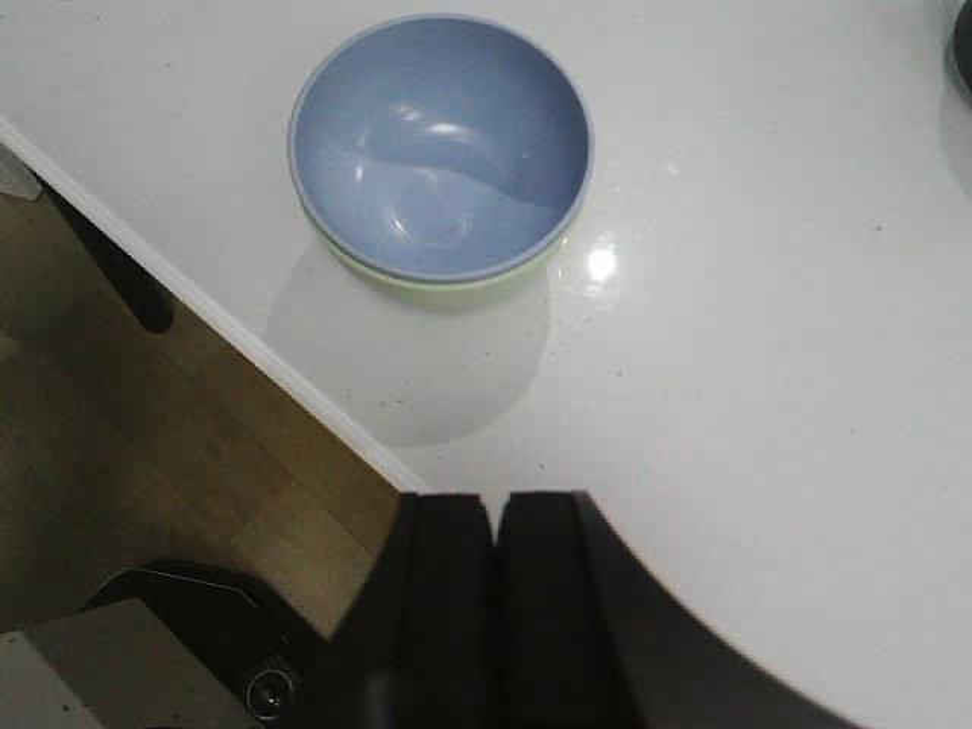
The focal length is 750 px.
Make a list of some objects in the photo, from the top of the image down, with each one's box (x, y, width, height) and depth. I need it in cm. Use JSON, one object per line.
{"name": "black round object", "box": [954, 0, 18, 90], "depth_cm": 46.2}
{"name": "blue bowl", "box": [289, 15, 303, 271], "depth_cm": 39.3}

